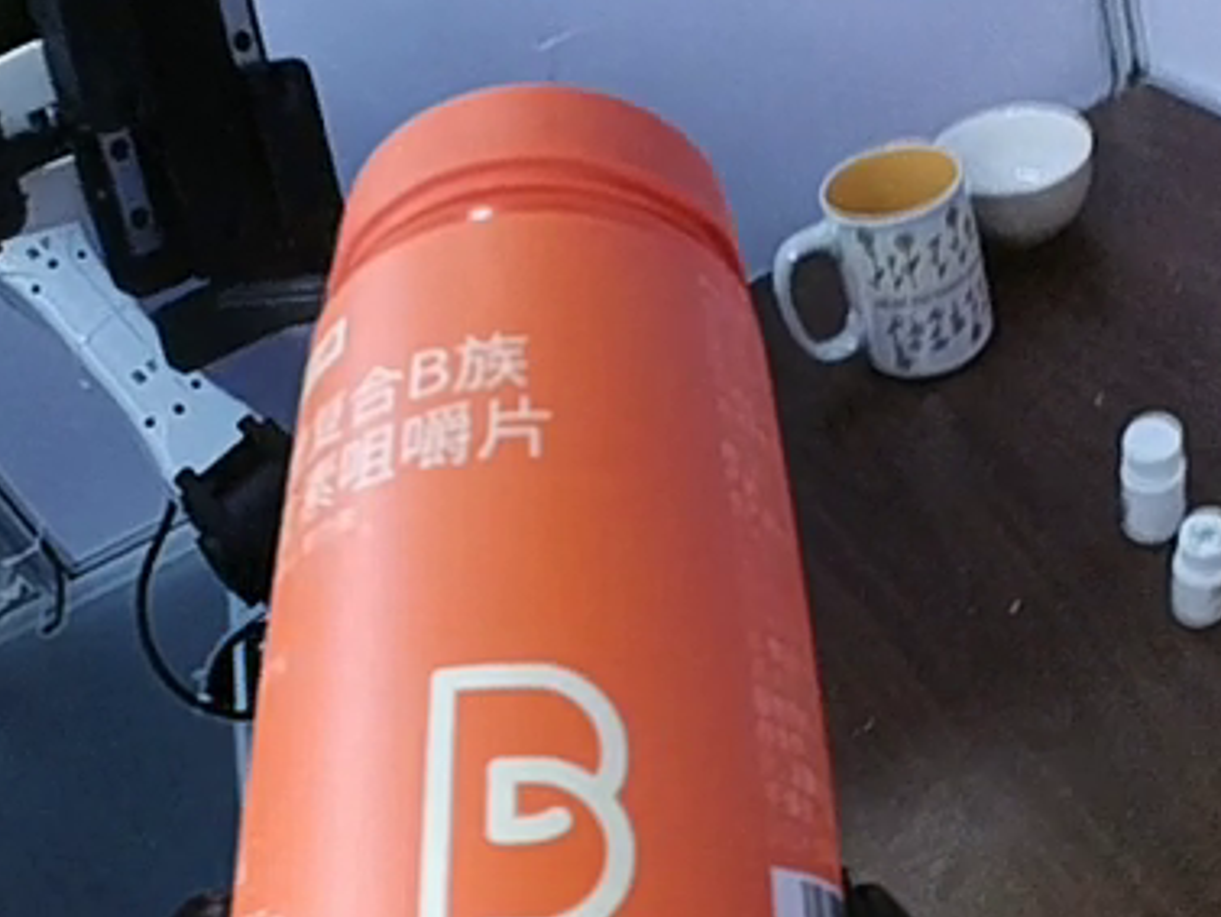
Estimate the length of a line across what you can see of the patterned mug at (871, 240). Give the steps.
Physical size ≈ 13.6 cm
Endpoints: (855, 156), (899, 376)
Apparent size = √((899 − 855)² + (376 − 156)²) = 224 px
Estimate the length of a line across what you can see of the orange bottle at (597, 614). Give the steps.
Physical size ≈ 4.6 cm
Endpoints: (273, 614), (804, 614)
Apparent size = 804 − 273 = 531 px
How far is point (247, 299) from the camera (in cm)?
26.6
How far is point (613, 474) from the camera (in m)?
0.088
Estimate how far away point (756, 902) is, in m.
0.068
